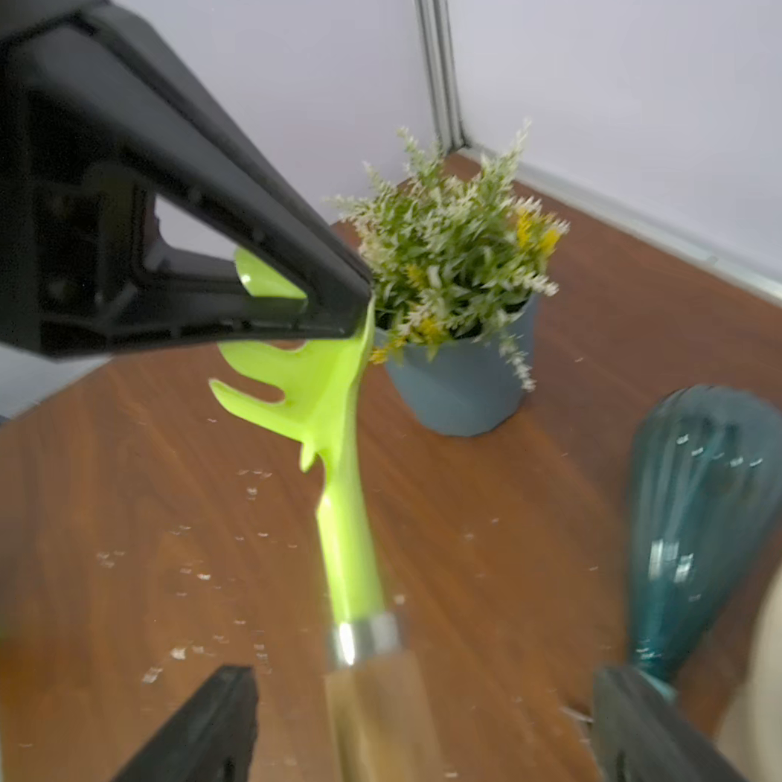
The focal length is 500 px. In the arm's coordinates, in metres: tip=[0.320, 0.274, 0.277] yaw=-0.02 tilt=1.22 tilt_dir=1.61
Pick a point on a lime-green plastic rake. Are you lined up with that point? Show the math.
Lime-green plastic rake: pixel (335, 420)
Spot straight below the gripper: (436, 727)
Gap right in the image ~ -0.024 m
Gap up in the image ~ 0.071 m
Image right, in the arm's axes = (cos(yaw), sin(yaw)) = (cos(-0.02), sin(-0.02)) = (1.000, -0.020)
Image up, in the arm's axes = (-sin(yaw), cos(yaw)) = (0.020, 1.000)
Move = gap right * image right + gap up * image up = -0.024 * (1.000, -0.020) + 0.071 * (0.020, 1.000) = (-0.023, 0.071) m
New position = tip + move = (0.320, 0.274) + (-0.023, 0.071) = (0.297, 0.345) m
Distance to move = sqrt((-0.023)**2 + 0.071**2) = 0.075 m
Lined up (within 0.02 m)? 0.075 >= 0.02, so no
